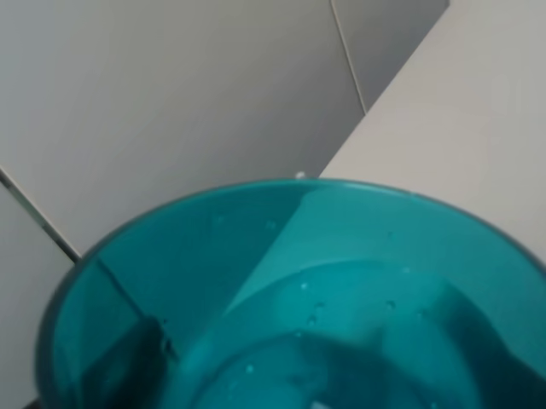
Find the distance between the point at <282, 100> and the camera. Reply in plain English. Seen from the camera, the point at <282, 100> lies at a depth of 588 mm.
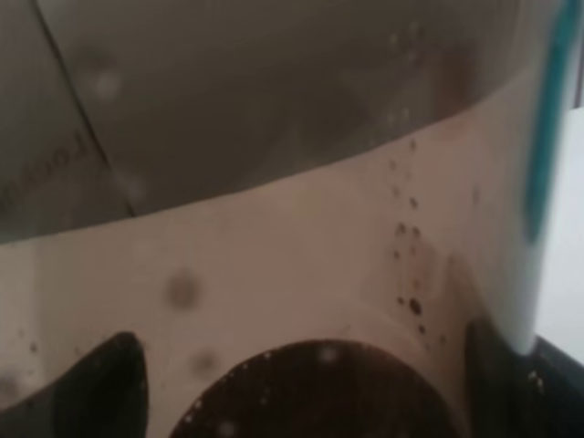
Find the distance between the point at <570, 342> and the camera. Reply in plain English. Seen from the camera, the point at <570, 342> lies at a depth of 197 mm.
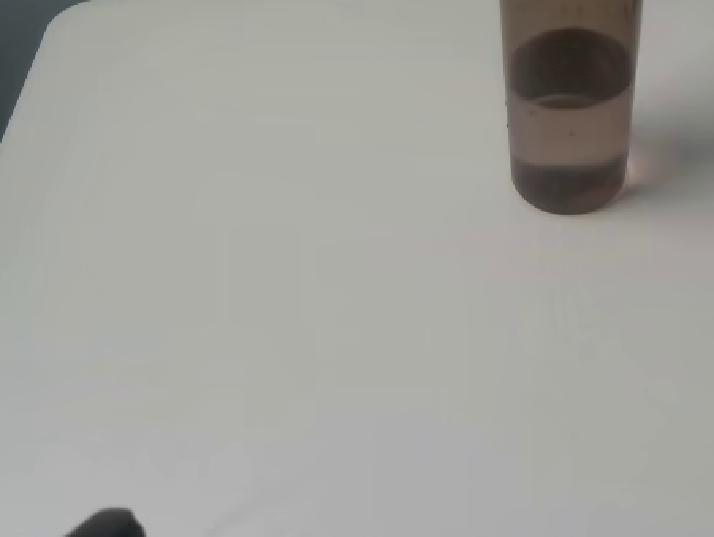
Find the distance between the point at <532, 32> and the camera. Reply in plain English. Seen from the camera, the point at <532, 32> lies at a depth of 425 mm.
